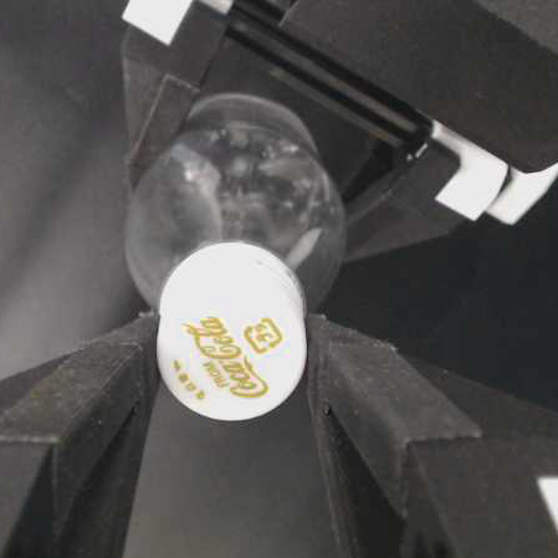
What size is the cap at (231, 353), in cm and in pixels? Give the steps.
Real size ≈ 3.6 cm
Edge pixels: (231, 241), (231, 420)
Size in pixels = 420 - 241 = 179 px
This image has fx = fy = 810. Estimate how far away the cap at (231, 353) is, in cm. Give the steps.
Distance = focal length · real size / size in pixels = 810 · 3.6 / 179 = 16.3 cm
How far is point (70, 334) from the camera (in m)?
0.356
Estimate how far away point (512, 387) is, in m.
0.368
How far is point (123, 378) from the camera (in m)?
0.125
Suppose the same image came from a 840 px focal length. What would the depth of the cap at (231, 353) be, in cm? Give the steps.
Distance = focal length · real size / size in pixels = 840 · 3.6 / 179 = 16.9 cm
